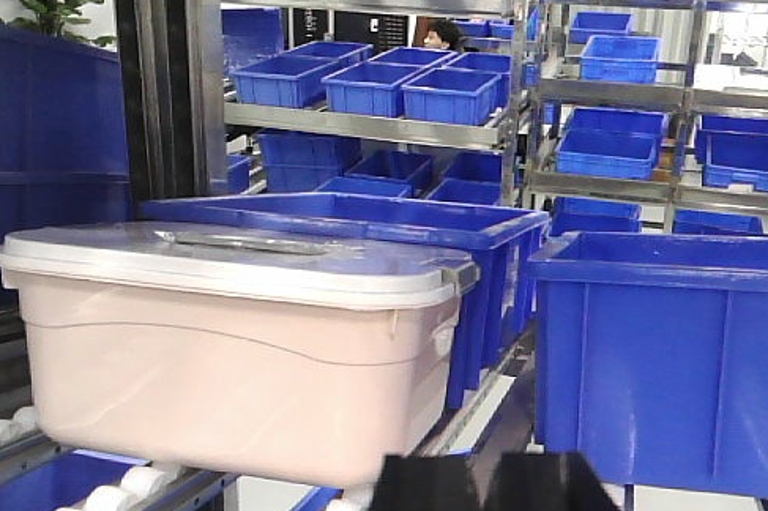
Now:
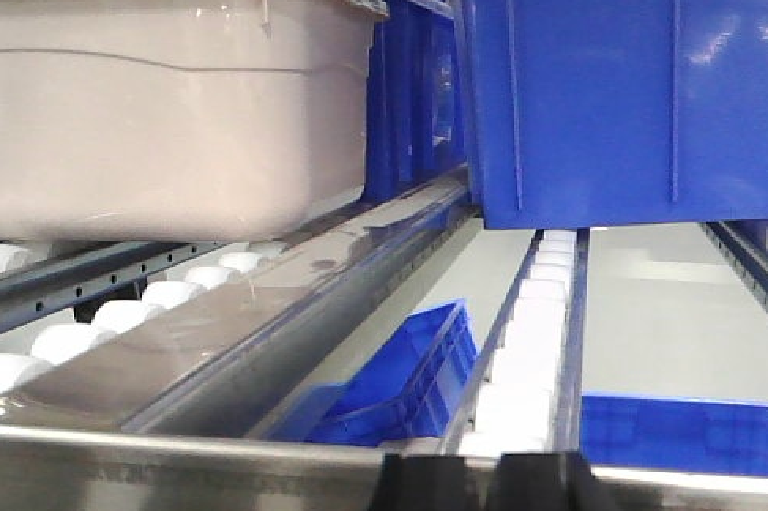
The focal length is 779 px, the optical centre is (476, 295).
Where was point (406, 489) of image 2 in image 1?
on the gripper
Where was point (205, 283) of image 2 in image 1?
out of view
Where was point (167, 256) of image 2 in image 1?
hidden
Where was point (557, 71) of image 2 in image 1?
[621, 356]
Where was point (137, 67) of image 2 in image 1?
[284, 354]
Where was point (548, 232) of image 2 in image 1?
hidden
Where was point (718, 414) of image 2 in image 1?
out of view
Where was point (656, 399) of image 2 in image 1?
out of view
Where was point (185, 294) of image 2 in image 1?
out of view
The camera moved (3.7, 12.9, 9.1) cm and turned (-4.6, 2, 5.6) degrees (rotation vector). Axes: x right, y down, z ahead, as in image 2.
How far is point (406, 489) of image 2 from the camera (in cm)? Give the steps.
In image 1: it moves with the camera, so can't triangulate
Depth by eye ≈ 10.2 cm
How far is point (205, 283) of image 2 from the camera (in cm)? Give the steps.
In image 1: out of view, so can't triangulate
Depth by eye ≈ 38.8 cm
